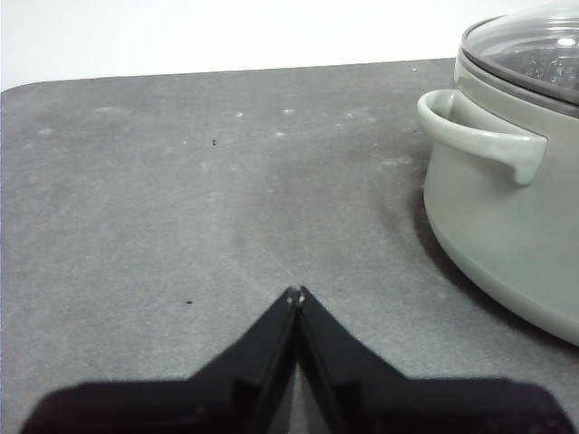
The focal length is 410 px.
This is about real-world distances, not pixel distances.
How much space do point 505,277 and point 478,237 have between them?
0.026 metres

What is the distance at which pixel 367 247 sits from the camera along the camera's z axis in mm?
316

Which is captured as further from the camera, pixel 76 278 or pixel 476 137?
pixel 76 278

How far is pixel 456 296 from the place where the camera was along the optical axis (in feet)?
0.899

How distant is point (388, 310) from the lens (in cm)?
26.5

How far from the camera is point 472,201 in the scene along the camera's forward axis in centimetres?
23.5

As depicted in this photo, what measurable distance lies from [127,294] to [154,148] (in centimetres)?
22.8

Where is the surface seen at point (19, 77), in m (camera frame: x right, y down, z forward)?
(-0.450, -0.229, 0.669)

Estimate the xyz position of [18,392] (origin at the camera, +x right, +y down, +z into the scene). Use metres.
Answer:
(-0.151, 0.096, 0.223)

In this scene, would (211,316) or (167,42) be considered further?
(167,42)

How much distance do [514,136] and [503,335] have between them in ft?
0.416

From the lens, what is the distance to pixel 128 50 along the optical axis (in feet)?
2.199

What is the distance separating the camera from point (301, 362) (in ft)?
0.374

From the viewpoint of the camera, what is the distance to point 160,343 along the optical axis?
9.74 inches

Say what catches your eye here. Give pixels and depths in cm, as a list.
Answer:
- pot (516, 208): 20.9 cm

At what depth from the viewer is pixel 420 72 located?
0.672 metres

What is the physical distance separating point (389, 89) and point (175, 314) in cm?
47.7

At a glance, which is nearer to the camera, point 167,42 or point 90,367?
point 90,367
